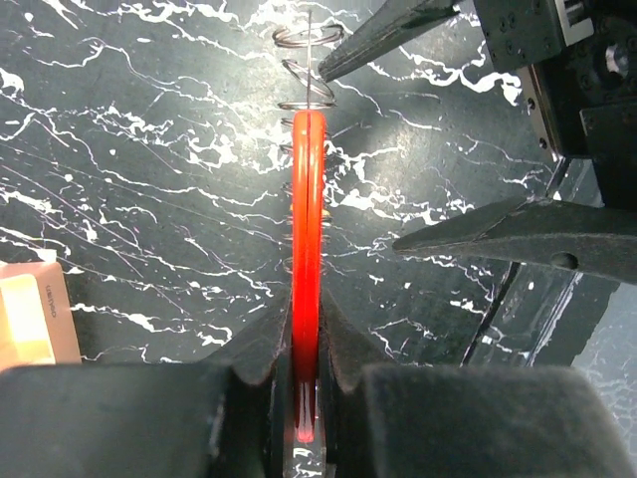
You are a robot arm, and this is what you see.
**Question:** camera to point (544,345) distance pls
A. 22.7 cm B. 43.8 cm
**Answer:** B

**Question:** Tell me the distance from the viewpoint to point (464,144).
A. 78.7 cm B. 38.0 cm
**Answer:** B

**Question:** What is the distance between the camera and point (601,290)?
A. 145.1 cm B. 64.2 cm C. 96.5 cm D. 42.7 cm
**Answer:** D

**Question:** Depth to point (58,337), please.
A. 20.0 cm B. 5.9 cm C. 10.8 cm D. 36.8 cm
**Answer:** D

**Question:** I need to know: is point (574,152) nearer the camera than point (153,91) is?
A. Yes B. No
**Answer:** A

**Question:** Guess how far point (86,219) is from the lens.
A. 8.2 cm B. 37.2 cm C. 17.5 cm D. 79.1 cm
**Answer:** B

